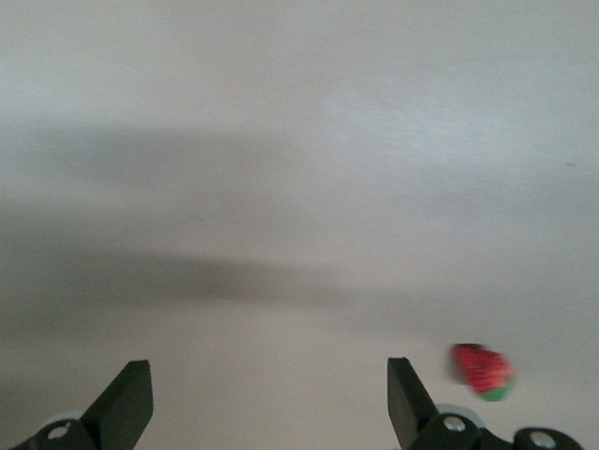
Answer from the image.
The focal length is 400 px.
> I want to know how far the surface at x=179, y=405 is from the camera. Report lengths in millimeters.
285 millimeters
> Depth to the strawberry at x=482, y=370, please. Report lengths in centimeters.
26.6 centimeters
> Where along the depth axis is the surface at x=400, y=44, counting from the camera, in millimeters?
242 millimeters
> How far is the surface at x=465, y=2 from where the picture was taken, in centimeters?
23.9 centimeters
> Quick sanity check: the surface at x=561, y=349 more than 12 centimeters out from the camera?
yes
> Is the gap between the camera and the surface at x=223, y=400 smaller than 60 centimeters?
yes
